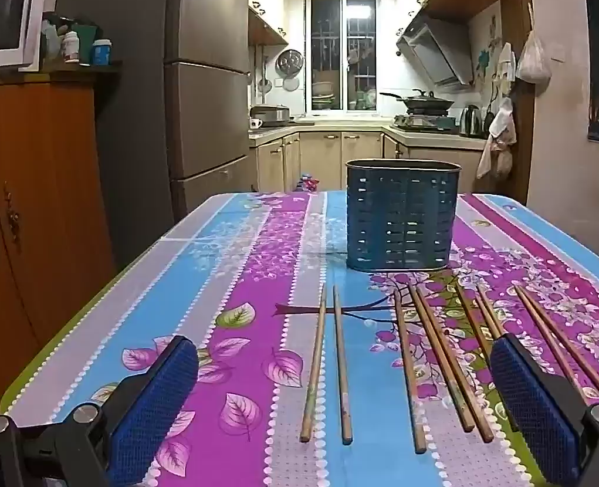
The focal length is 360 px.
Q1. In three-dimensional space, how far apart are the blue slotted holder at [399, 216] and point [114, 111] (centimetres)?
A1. 98.0cm

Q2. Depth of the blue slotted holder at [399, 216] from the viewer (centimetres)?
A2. 44.7cm

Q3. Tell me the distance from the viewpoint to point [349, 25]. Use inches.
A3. 130.6in

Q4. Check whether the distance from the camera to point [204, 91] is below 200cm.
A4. yes

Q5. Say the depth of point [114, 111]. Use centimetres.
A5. 98.8cm

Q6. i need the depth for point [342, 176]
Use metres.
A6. 3.363m

